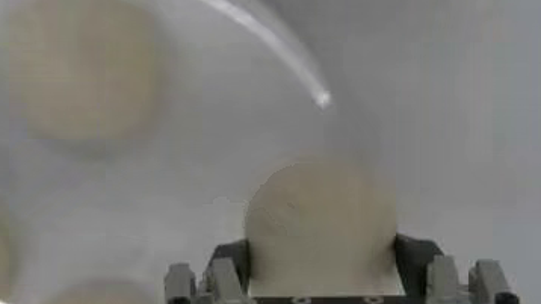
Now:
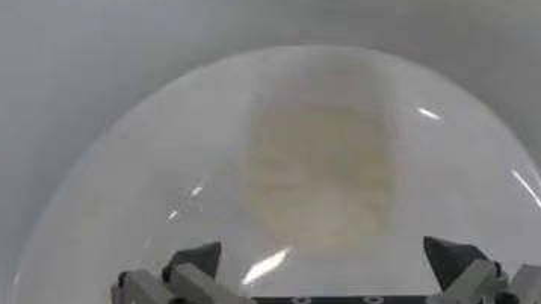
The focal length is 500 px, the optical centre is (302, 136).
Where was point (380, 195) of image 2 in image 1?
[154, 85]
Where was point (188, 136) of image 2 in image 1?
out of view
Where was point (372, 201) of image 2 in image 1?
[146, 90]
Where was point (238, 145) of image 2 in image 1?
out of view
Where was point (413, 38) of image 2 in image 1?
out of view
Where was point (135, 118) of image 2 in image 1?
out of view
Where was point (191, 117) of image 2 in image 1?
out of view
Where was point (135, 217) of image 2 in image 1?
out of view
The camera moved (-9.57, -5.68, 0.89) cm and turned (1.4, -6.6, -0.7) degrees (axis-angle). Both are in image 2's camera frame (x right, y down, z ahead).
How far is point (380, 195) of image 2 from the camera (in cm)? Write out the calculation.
Match in image 1: (154, 85)
Lens distortion: small
Without the rotation = (154, 85) rotated by (-1.4, 6.6, 0.7) degrees = (216, 97)
Shift in x = 216 − 380 = -164 px
Pixels from centre = 216 − 302 = -86 px
Depth = (focal length × move right − pixels from centre × move ahead) / shift = (500 × (-9.57) − (-86) × 0.89) / (-164) = (-4785 − (-76.54)) / (-164) = -4708.46 / (-164) = 28.7 cm
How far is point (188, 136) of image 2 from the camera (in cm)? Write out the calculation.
Match in image 1: out of view, so can't triangulate
Depth by eye ≈ 25.5 cm
